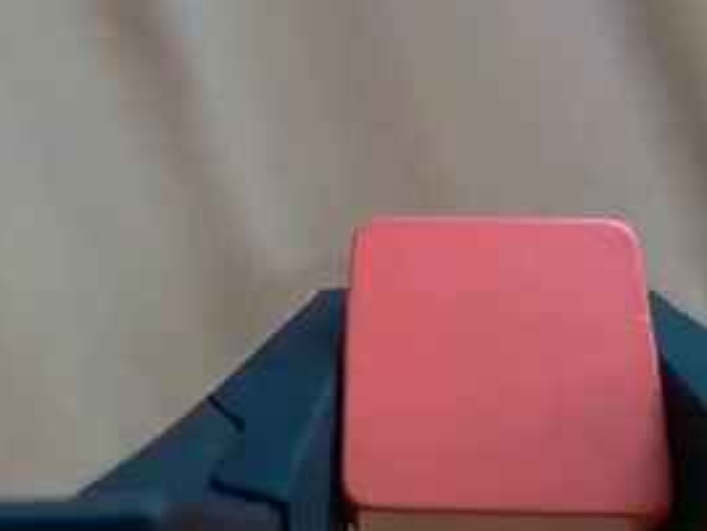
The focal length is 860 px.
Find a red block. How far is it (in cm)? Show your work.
Pixel: (499, 365)
Edge pixels: (341, 393), (663, 393)
Apparent span = 663 − 341 = 322 px
Real span ≈ 3.0 cm
Distance = focal length × real span / apparent span = 860 × 3.0 / 322 = 8.0 cm
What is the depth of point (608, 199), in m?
0.176
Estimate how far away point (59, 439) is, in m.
0.158
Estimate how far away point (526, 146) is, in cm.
17.6
